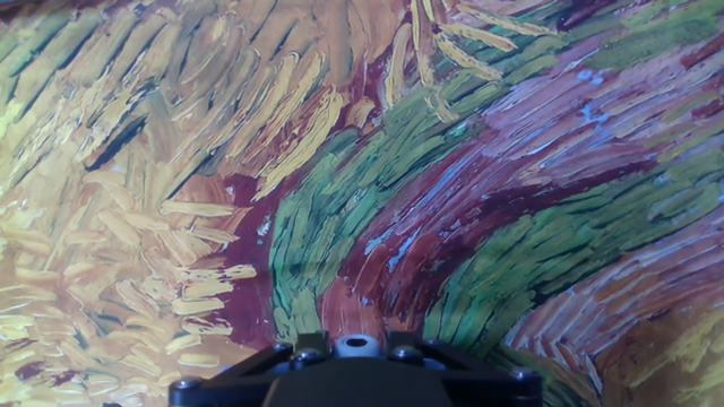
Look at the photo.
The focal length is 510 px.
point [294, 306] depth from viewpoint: 417 millimetres
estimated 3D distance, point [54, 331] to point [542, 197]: 407 millimetres
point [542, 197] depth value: 404 millimetres
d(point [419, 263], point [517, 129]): 131 millimetres
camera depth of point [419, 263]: 412 millimetres
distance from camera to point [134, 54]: 389 millimetres
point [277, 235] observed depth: 411 millimetres
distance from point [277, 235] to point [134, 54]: 175 millimetres
